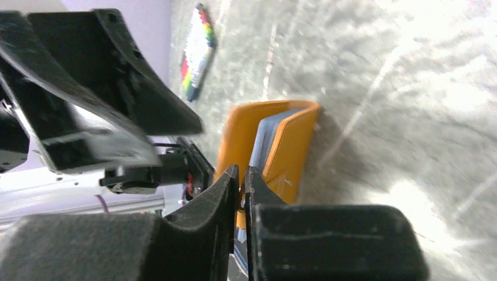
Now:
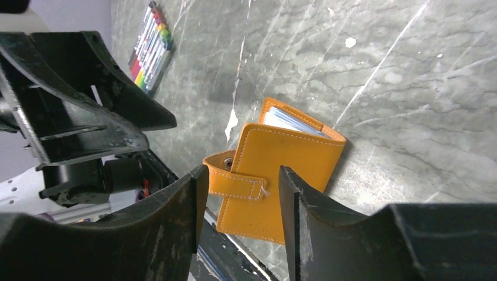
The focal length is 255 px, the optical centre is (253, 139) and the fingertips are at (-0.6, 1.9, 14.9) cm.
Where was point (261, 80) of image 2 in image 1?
[290, 61]
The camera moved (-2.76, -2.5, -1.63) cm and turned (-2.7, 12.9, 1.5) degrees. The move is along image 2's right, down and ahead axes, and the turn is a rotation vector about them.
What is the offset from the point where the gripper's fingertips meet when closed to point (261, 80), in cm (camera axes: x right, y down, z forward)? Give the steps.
Match in image 1: (290, 61)
Lens distortion: small
With the camera's turn undone = (290, 61) rotated by (2.7, -12.9, -1.5) degrees = (230, 48)
Parallax in y = 48 - 80 = -32 px
Pixels from centre = 48 - 139 = -91 px
Depth = (focal length * move down - pixels from centre * move ahead) / parallax = (255 * (-2.5) - (-91) * (-1.63)) / (-32) = (-637.5 - 148.33) / (-32) = -785.83 / (-32) = 24.6 cm
Right of the camera = (x - centre x) * depth / focal length = (261 - 253) * 24.6 / 255 = 0.8 cm
Down from the camera = (y - centre y) * depth / focal length = (80 - 139) * 24.6 / 255 = -5.7 cm
From the fingertips = (right, down, depth) - fingertips = (0.8, -5.7, 24.6) - (-0.6, 1.9, 14.9) = (1.4, -7.6, 9.7) cm
Between the fingers? no
